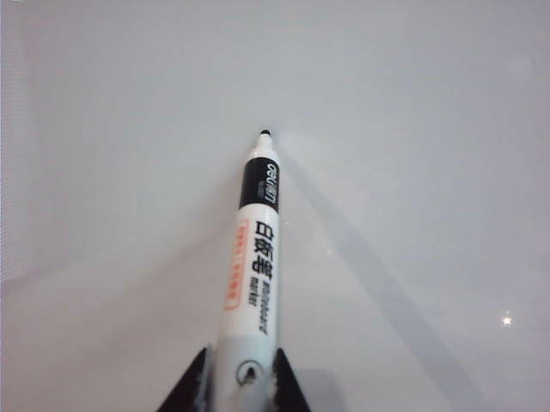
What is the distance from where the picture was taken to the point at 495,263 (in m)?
0.157

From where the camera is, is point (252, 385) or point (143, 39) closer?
point (252, 385)

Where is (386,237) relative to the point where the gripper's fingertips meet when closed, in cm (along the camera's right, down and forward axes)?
(5.6, -2.3, 7.6)

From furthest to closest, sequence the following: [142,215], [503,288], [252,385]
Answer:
[142,215] → [503,288] → [252,385]

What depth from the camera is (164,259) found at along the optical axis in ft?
0.734

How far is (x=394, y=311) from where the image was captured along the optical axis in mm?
177

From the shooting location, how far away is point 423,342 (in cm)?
17.6

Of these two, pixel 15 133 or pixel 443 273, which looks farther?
pixel 15 133

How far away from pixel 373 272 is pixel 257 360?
0.320ft

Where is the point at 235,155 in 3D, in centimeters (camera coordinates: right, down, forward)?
(-2.2, -2.4, 19.2)

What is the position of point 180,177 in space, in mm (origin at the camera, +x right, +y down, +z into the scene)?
(-52, -15, 207)

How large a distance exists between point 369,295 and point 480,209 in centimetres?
6.1

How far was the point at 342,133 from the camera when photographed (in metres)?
0.170

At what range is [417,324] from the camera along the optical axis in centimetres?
17.5

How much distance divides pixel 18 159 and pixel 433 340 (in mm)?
262

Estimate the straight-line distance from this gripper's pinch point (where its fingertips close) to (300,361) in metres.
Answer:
0.117

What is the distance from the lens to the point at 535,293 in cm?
15.4

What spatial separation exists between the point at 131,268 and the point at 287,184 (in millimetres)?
116

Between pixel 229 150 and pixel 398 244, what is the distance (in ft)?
0.300

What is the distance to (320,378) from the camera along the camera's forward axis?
0.657 ft

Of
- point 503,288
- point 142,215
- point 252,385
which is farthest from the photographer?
point 142,215

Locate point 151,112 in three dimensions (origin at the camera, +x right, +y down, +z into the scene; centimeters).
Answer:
(-6.7, -4.9, 20.5)

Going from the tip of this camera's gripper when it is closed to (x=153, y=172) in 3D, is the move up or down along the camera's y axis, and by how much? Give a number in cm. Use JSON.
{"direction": "up", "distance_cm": 5.4}

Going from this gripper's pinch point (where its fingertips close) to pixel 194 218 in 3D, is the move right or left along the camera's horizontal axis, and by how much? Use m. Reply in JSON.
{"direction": "left", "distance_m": 0.037}

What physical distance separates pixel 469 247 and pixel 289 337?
9.8 centimetres

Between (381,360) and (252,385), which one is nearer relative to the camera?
(252,385)

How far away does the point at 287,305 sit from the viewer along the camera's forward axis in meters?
0.198
